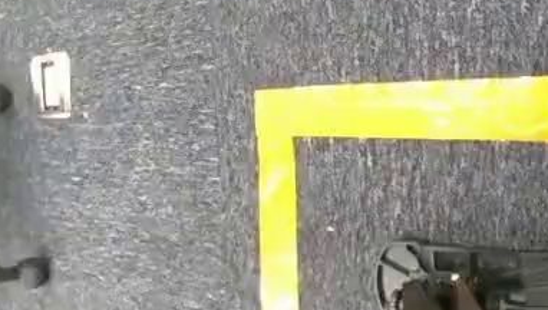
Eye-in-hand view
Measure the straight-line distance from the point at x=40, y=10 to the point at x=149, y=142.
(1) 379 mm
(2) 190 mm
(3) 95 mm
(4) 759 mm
1

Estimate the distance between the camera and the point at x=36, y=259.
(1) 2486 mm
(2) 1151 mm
2

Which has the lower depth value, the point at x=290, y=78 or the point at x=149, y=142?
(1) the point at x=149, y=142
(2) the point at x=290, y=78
2

